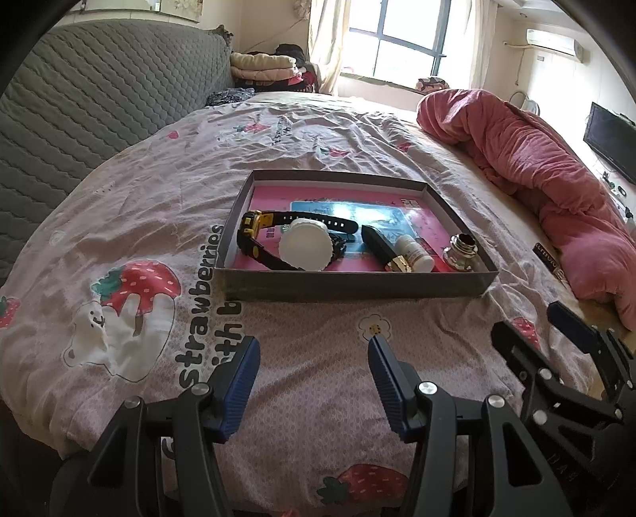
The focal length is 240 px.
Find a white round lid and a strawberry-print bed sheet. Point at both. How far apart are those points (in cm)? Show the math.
White round lid: pixel (305, 246), depth: about 22.3 cm
Strawberry-print bed sheet: pixel (113, 309), depth: about 18.3 cm
Gap across the image: about 20.4 cm
Depth gap = 22.3 - 18.3 = 4.0 cm
Total distance = sqrt(gap across the image^2 + depth gap^2) = sqrt(20.4^2 + 4.0^2) = 20.8 cm
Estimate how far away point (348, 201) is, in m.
0.35
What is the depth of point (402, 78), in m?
2.17
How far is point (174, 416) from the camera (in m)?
0.06
